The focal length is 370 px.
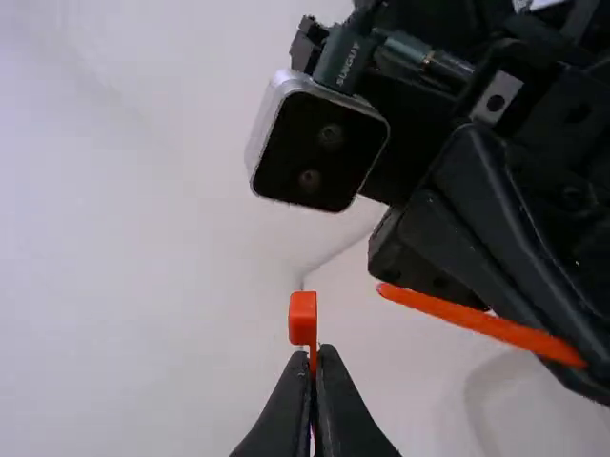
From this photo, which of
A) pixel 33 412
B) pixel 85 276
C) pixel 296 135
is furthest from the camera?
pixel 85 276

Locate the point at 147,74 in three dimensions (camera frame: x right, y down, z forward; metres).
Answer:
(-0.356, -0.338, 0.791)

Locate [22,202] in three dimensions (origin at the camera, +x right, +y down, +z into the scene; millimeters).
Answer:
(-369, -38, 468)

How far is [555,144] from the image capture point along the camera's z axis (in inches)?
5.12

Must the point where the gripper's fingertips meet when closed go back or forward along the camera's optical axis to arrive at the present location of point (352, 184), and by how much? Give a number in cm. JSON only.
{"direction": "forward", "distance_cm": 5.0}

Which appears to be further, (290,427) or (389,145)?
(389,145)

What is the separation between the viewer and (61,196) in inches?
20.55

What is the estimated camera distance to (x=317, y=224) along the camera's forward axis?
38.20 inches

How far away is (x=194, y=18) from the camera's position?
0.741 metres

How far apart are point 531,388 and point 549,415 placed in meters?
0.035

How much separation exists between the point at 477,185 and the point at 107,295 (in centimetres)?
50.7

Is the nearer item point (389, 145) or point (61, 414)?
point (389, 145)

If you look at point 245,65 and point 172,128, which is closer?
point 245,65

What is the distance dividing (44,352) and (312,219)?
2.162 ft

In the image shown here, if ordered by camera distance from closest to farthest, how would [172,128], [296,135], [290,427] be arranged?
[290,427], [296,135], [172,128]

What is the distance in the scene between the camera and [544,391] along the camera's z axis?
0.431 m

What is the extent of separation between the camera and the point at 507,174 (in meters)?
0.108

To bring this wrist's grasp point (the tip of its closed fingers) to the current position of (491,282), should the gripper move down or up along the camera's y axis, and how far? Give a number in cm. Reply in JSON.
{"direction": "up", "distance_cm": 2.1}

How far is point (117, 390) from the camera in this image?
0.426m

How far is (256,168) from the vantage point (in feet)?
0.433

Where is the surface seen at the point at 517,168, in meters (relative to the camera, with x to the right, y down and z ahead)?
(0.067, -0.021, 0.122)

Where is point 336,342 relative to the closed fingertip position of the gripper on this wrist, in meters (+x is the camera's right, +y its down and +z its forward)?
(0.047, 0.186, 0.648)

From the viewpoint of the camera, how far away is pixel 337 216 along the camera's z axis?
3.149 feet

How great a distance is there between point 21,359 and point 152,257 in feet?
0.830

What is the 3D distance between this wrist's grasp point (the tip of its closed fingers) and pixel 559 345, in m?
0.056

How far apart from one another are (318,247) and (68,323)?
0.654 metres

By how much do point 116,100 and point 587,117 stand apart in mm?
869
